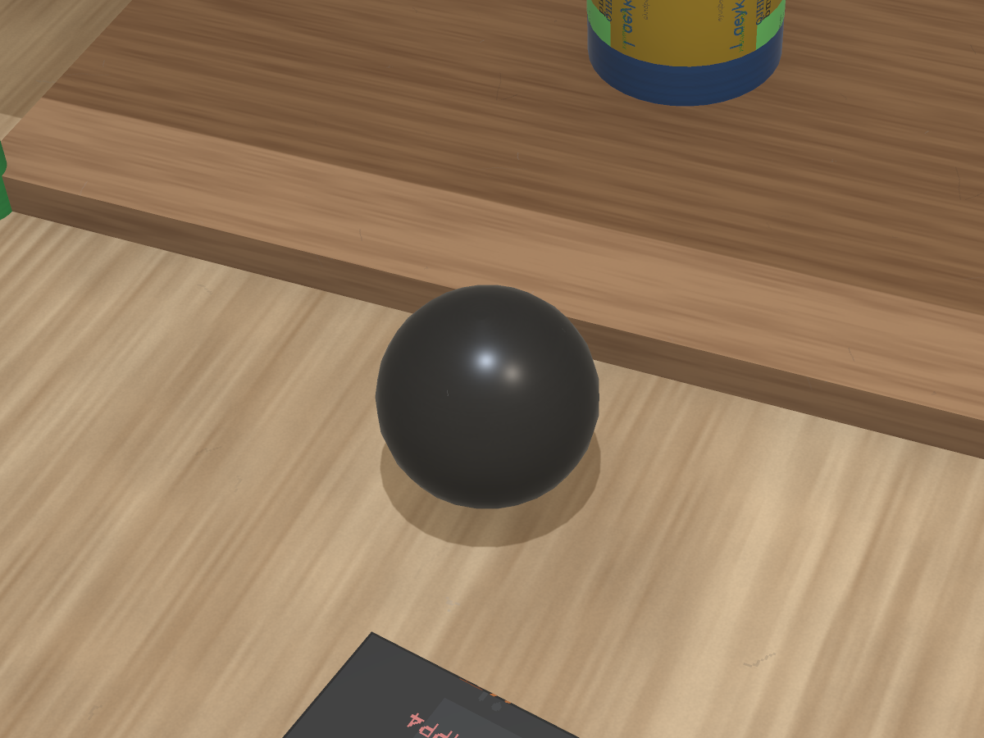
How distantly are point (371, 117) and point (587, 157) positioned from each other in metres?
0.070

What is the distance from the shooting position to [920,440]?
503 millimetres

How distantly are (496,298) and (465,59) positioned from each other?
164 mm

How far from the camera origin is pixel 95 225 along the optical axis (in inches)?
22.76

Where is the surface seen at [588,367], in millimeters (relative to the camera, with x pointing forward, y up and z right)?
(473, 0, 24)

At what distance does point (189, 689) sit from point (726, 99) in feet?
0.825

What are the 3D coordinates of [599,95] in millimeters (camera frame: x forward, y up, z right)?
(594, 85, 34)

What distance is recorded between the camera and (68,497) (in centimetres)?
50.5

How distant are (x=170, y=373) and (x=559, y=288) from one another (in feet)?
0.366

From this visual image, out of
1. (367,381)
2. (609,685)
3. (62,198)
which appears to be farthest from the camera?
(62,198)

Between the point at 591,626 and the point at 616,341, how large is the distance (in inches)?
3.58

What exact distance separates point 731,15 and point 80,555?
0.245m

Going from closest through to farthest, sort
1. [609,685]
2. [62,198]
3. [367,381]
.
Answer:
[609,685]
[367,381]
[62,198]

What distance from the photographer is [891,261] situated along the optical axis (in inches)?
20.99

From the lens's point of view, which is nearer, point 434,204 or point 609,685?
point 609,685

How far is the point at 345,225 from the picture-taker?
1.823 feet

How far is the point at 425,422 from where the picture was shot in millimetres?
460

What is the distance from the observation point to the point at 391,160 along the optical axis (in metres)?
0.576

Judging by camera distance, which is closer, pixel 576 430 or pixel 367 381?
pixel 576 430

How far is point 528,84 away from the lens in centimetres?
59.9

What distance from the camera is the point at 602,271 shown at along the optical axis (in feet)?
1.760

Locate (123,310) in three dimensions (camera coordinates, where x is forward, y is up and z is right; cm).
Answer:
(55.5, 1.7, -10.7)

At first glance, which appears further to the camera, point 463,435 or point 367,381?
point 367,381
